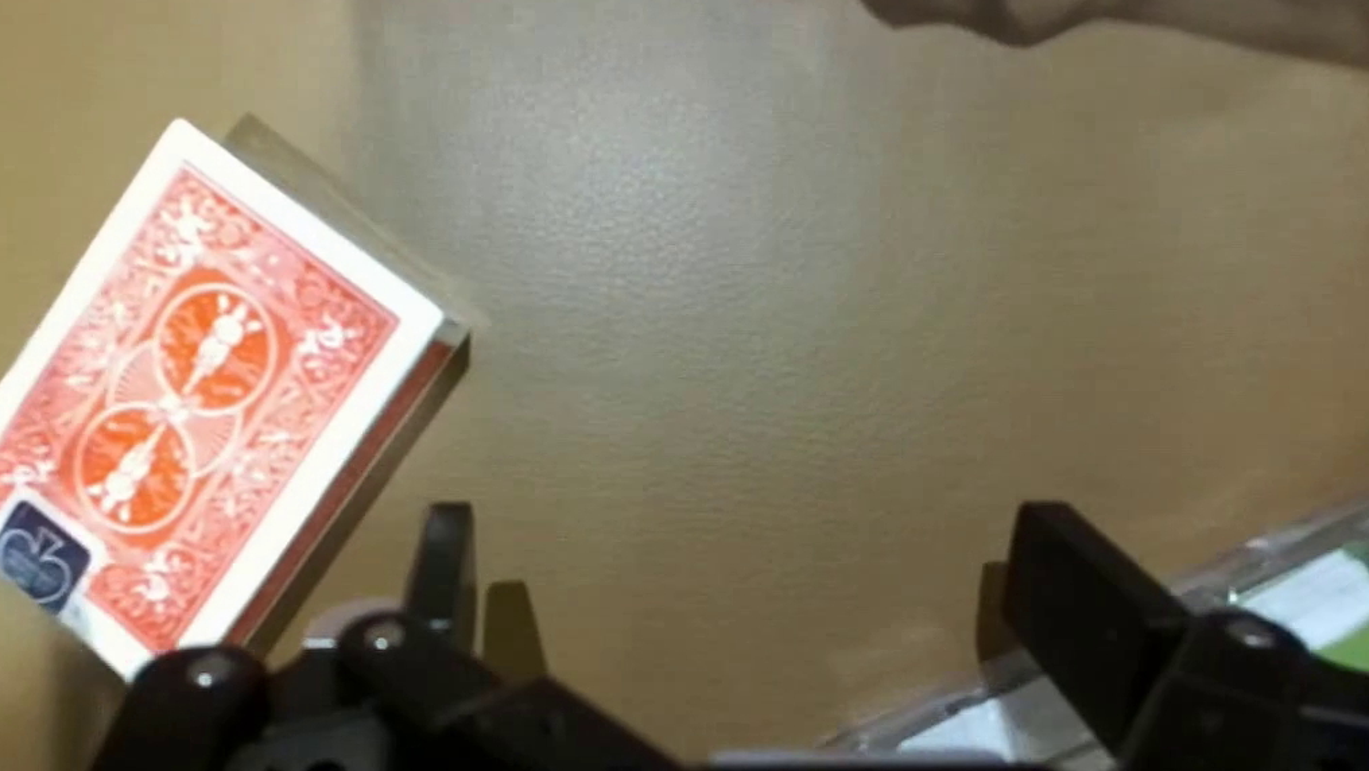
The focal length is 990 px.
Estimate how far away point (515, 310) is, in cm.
20.0
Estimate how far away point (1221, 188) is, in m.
0.181
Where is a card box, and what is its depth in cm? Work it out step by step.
Position in the image: (185, 391)
Edge pixels: (55, 617), (346, 207)
Apparent size = sqrt((346 - 55)^2 + (617 - 207)^2) = 503 px
True size: about 10.0 cm
Distance from the camera = focal length * true size / apparent size = 990 * 10.0 / 503 = 19.7 cm
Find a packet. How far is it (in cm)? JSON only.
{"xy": [1317, 603], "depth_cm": 17.3}
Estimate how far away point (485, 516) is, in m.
0.200
